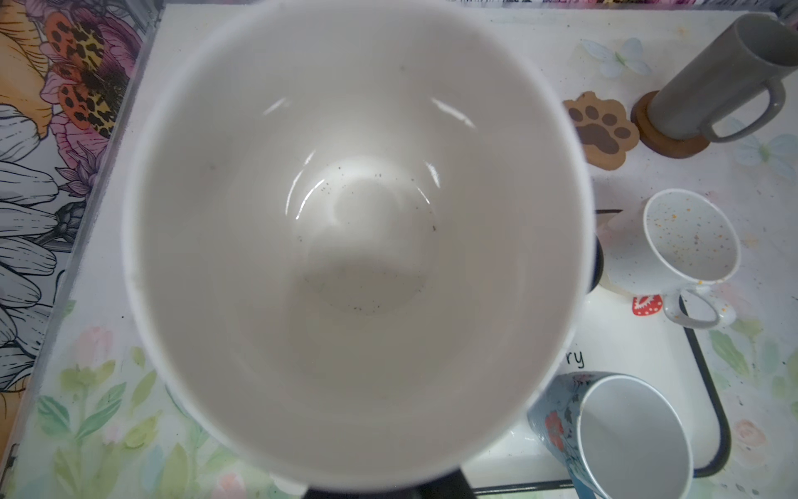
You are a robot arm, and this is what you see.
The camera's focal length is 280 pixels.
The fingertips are 23.2 cm off the tabletop.
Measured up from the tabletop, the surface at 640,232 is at 9.5 cm.
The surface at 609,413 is 6.1 cm above the tabletop.
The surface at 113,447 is 0.0 cm above the tabletop.
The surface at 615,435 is 6.3 cm above the tabletop.
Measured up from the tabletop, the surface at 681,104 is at 5.4 cm.
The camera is 33.7 cm above the tabletop.
